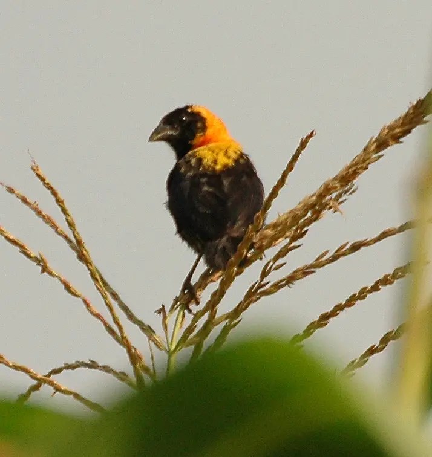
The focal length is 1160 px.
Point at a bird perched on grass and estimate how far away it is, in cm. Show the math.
Pixel: (209, 184)
Edges: (192, 104), (225, 266)
Apparent size = √((225 − 192)² + (266 − 104)²) = 165 px
True size ≈ 10.5 cm
Depth = focal length × true size ÷ apparent size = 1160 × 10.5 ÷ 165 = 73.8 cm
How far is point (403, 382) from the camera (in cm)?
31.2
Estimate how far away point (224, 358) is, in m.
0.310
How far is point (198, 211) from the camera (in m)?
0.711
